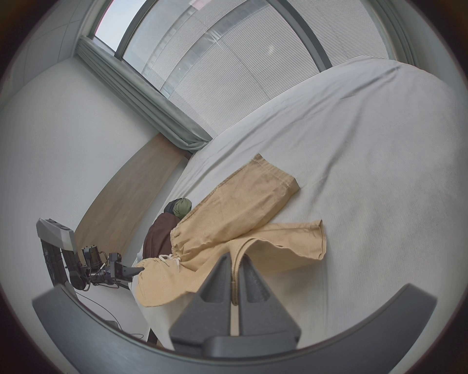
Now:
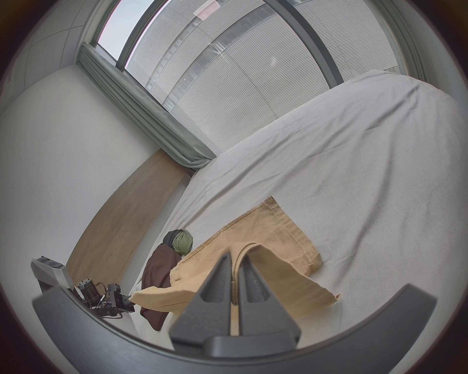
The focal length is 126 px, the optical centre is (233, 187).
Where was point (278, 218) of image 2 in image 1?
[264, 167]
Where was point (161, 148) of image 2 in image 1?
[160, 132]
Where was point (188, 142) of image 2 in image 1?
[185, 126]
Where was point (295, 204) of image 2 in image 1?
[278, 156]
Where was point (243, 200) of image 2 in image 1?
[236, 163]
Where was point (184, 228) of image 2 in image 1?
[184, 197]
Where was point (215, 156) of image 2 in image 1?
[211, 139]
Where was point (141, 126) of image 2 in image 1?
[140, 112]
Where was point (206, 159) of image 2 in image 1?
[203, 141]
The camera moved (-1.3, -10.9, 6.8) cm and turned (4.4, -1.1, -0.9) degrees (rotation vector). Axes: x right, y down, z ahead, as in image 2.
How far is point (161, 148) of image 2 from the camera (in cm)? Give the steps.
Same point in image 1: (160, 132)
Lens distortion: too large to triangulate
Estimated depth ~ 118.3 cm
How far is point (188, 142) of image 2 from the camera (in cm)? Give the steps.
Same point in image 1: (185, 126)
Lens distortion: too large to triangulate
Estimated depth ~ 116.7 cm
